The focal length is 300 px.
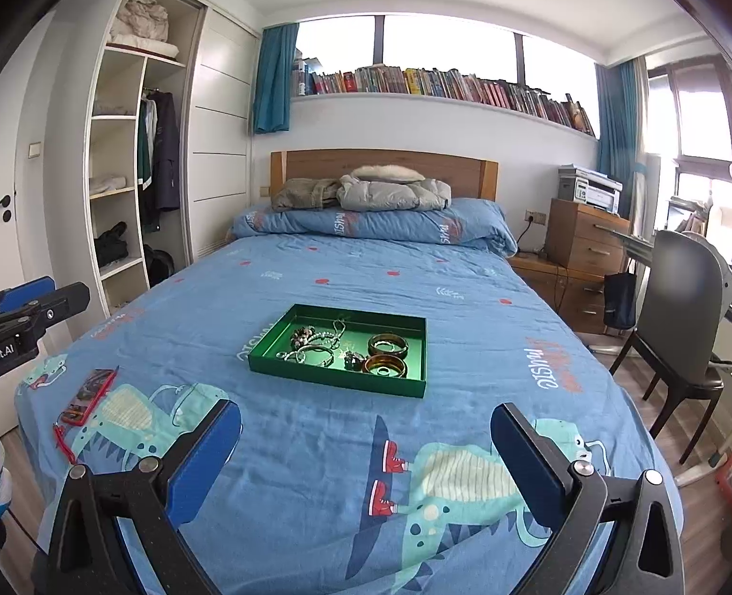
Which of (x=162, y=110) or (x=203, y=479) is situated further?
(x=162, y=110)

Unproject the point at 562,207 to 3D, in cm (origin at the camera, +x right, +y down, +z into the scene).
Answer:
(131.5, -62.7, 160.5)

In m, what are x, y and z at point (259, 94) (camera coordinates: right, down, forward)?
(-0.788, -1.526, 1.716)

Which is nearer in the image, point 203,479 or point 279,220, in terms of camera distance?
point 203,479

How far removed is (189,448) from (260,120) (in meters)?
2.23

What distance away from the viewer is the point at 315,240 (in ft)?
4.74

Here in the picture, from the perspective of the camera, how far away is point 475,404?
422mm

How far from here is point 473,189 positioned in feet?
5.85

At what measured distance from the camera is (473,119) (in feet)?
5.42

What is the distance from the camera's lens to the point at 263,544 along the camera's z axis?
213mm

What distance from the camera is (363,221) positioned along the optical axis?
149.5 centimetres

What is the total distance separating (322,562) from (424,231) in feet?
4.75

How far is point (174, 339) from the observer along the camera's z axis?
1.811 feet

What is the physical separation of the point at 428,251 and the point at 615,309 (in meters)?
1.23

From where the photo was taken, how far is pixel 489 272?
3.701 feet

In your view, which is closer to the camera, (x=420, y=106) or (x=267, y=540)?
(x=267, y=540)

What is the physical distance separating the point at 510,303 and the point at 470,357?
14.78 inches

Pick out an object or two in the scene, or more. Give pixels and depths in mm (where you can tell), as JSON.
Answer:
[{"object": "red phone", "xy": [89, 390]}, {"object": "bed", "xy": [312, 287], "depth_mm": 851}, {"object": "green tray", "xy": [264, 361], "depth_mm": 464}]
